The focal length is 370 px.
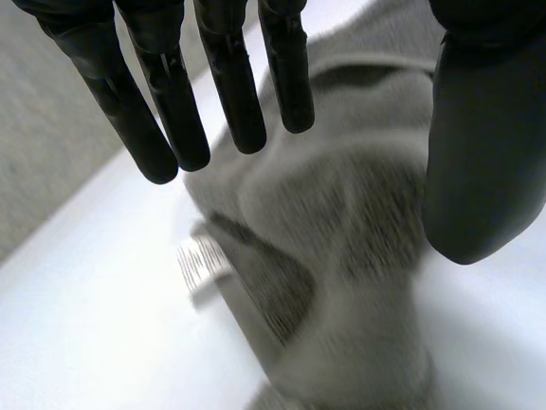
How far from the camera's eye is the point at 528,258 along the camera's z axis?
0.232 metres

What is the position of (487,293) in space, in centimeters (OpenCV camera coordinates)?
(13.3, 5.5, 22.6)

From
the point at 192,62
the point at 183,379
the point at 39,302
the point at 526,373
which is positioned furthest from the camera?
the point at 192,62

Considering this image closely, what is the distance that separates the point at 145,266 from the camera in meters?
0.383

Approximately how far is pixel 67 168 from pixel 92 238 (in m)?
0.251

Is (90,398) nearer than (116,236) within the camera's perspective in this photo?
Yes

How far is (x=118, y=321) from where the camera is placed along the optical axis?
0.337 m

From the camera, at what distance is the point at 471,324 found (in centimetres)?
21.8

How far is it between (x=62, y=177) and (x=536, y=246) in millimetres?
718

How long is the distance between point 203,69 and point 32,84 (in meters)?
0.315

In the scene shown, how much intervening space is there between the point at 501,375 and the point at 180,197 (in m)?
0.365

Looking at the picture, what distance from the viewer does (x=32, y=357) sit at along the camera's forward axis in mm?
365

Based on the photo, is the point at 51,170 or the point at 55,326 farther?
the point at 51,170

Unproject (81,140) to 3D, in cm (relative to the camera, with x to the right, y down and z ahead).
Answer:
(-35.2, -11.8, 69.0)

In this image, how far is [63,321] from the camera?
1.259 ft

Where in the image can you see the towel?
(346,263)

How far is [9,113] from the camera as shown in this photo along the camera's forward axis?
2.035 feet

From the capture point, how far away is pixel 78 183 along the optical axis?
699 millimetres
